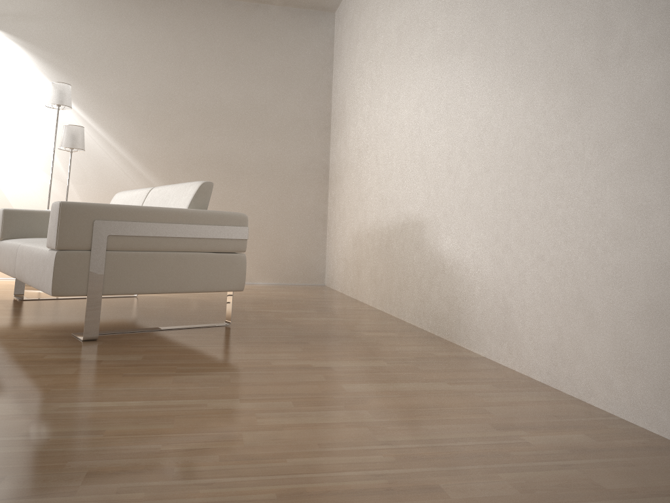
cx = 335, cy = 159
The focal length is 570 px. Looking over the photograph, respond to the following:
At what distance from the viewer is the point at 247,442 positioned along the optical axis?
1.30m

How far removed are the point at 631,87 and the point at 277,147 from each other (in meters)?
4.31

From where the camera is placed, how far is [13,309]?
3.24 meters

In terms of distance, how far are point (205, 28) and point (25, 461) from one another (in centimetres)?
497

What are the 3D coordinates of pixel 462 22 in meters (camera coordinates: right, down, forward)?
(0.62, -0.67, 2.81)

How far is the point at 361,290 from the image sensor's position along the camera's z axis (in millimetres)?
4311

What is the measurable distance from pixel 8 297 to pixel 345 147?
2815 millimetres

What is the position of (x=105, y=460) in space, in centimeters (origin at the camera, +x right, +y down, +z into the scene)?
(-47, 61, 117)

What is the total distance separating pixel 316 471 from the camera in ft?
3.78

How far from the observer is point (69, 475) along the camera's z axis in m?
1.09

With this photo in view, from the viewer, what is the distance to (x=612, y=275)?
1662 millimetres

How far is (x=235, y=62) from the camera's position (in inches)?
225

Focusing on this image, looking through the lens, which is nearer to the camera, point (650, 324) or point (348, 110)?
point (650, 324)

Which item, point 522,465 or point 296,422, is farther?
point 296,422

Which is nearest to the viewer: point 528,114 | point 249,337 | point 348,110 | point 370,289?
point 528,114

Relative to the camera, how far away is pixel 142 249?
2.58 m

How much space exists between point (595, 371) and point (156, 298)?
3104 millimetres

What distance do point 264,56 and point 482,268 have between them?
390 centimetres

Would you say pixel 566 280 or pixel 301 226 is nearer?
pixel 566 280

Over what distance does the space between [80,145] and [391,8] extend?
9.01 ft

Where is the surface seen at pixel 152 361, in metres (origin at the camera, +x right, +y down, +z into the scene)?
(-0.66, 0.73, 2.07)

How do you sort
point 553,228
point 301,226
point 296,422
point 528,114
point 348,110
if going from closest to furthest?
point 296,422 < point 553,228 < point 528,114 < point 348,110 < point 301,226

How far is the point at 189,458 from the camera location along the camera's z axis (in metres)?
1.19
